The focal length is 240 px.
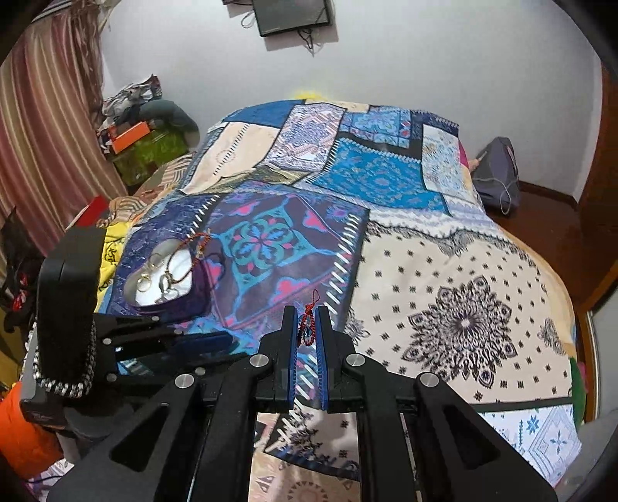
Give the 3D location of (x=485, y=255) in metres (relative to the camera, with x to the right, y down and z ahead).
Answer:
(0.185, -0.001, 0.187)

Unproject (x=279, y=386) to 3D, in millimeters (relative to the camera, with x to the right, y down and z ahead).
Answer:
(-7, 44, 71)

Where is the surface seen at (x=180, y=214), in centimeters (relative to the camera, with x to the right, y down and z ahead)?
(-17.7, -6.0, 31.5)

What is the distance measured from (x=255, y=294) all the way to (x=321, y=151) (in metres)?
0.434

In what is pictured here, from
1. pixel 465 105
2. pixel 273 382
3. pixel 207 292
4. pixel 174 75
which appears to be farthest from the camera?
pixel 174 75

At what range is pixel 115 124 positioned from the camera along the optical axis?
1.086m

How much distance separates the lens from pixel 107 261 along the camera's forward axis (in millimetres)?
453

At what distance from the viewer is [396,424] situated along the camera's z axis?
4.9 cm

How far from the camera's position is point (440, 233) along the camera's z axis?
26.2 centimetres

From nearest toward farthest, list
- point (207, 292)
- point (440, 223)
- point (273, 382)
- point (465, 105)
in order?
point (273, 382) → point (207, 292) → point (440, 223) → point (465, 105)

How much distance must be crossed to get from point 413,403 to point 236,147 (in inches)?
26.49

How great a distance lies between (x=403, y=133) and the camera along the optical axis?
20.85 inches

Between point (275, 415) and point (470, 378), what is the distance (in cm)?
14.6

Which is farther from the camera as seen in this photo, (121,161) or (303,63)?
(121,161)

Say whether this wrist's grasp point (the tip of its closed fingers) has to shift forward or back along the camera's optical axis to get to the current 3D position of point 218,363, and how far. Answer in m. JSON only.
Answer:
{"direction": "forward", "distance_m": 0.023}

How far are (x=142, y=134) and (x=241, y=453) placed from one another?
5.731ft

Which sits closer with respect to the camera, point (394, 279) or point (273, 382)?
point (273, 382)

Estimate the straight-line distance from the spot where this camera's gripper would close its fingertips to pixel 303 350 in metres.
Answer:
0.083

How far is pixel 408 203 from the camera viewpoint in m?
0.397

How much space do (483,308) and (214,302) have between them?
0.253 meters

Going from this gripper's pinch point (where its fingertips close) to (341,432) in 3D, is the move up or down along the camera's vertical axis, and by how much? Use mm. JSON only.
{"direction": "down", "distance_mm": 87}

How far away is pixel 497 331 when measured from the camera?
0.131 meters

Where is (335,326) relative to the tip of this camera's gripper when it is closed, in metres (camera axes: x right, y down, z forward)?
(0.030, 0.026, 0.076)

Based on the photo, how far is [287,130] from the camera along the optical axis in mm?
616

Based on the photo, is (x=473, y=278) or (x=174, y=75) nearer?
(x=473, y=278)

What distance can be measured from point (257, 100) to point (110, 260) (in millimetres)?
1302

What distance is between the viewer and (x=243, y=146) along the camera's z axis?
1.956ft
